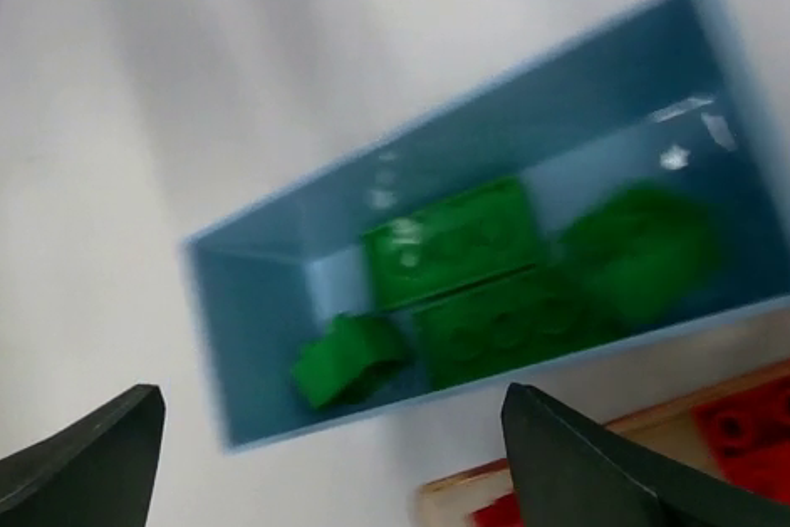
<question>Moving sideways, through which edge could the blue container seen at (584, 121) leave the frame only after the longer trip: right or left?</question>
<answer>Left.</answer>
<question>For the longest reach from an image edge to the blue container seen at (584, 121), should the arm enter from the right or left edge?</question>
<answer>Left.</answer>
